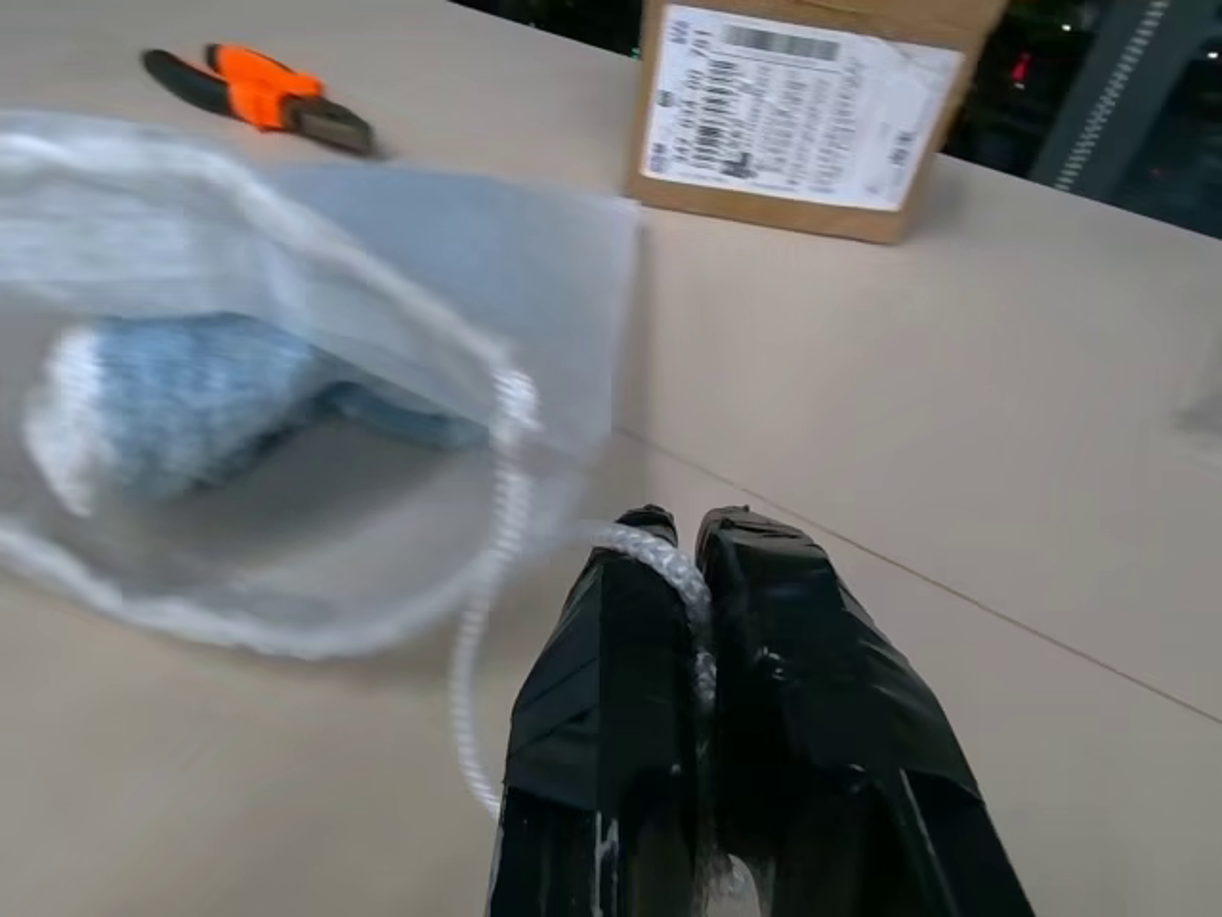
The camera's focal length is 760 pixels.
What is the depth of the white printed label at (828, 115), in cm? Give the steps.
True span ≈ 12.2 cm
Edge pixels: (655, 90), (931, 131)
Span in the image = √((931 − 655)² + (131 − 90)²) = 279 px
Distance = focal length × true span / span in the image = 760 × 12.2 / 279 = 33.2 cm
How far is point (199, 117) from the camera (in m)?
0.36
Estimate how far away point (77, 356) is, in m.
0.14
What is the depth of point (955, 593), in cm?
19.8
